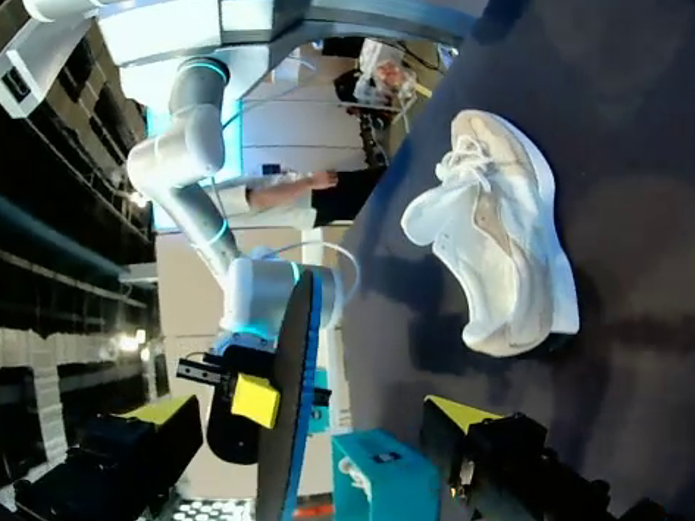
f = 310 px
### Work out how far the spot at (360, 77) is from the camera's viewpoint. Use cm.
229.9

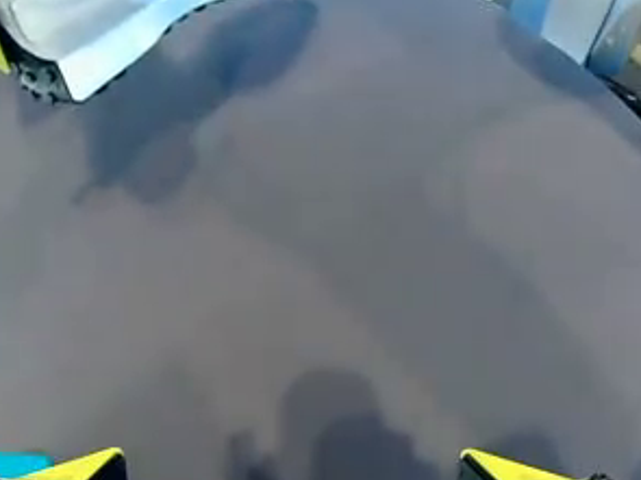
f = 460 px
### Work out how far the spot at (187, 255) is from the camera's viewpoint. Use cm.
35.6

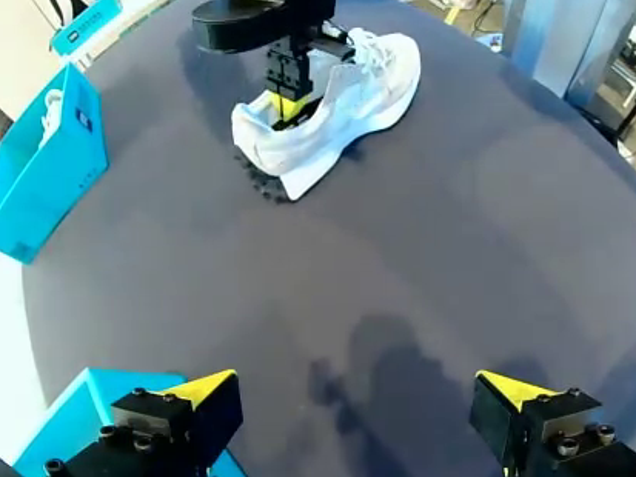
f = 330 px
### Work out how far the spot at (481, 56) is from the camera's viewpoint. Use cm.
41.6

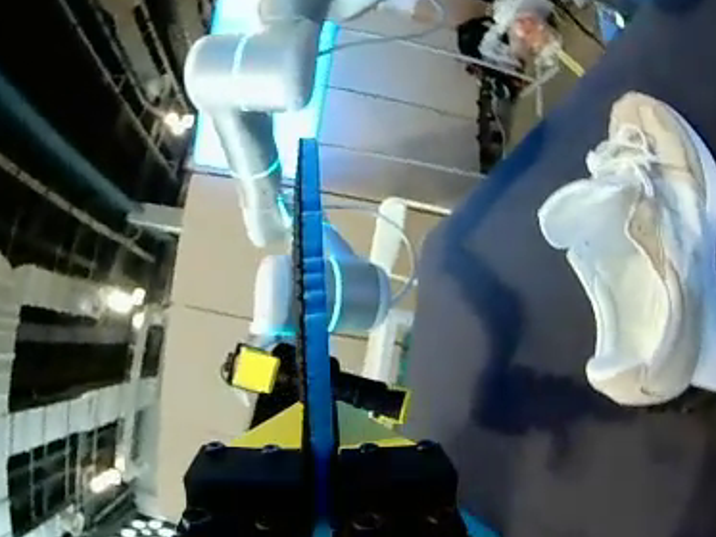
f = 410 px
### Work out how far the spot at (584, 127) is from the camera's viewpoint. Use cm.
46.3

